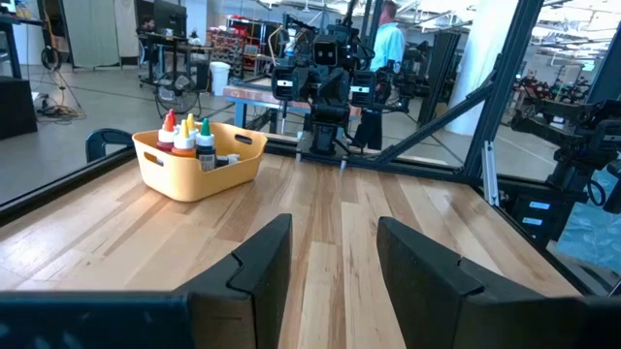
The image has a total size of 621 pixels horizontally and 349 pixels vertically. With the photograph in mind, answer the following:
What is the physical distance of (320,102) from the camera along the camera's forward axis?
0.702 meters

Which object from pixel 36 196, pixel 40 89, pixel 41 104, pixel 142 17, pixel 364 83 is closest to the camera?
pixel 36 196

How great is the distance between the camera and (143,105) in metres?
4.059

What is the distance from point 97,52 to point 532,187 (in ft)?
18.550

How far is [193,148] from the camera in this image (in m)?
0.473

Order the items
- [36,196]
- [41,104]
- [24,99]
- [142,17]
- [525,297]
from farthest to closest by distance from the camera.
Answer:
[142,17] > [41,104] > [24,99] > [36,196] > [525,297]

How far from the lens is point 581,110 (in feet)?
2.311

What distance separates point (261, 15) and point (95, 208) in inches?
172.71

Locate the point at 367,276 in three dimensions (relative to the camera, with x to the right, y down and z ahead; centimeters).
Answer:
(6.6, 12.0, 37.7)

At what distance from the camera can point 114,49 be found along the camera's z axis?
15.520ft

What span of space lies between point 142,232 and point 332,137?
18.31 inches

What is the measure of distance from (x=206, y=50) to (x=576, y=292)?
186.56 inches

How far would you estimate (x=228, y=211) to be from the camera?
477 millimetres

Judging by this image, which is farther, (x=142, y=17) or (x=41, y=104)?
(x=142, y=17)

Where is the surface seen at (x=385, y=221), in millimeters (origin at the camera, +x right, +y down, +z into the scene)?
(24, 14, 102)

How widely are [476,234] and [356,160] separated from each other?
1.005 ft

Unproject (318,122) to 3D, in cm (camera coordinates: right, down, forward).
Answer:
(1.5, -12.7, 73.6)

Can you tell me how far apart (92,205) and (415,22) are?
165.16 inches

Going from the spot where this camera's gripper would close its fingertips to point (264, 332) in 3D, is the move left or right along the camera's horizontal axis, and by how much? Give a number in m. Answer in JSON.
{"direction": "left", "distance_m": 0.020}

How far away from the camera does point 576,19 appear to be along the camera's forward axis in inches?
138.99

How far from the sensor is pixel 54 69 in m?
3.962

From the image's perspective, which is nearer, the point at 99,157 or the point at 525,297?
the point at 525,297

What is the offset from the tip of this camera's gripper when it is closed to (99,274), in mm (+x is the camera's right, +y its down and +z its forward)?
(-232, 83, 215)

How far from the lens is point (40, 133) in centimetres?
299.0

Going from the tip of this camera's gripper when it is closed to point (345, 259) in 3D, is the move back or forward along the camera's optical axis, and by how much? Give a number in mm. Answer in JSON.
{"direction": "forward", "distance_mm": 295}

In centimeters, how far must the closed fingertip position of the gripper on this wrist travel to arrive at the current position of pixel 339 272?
28.6
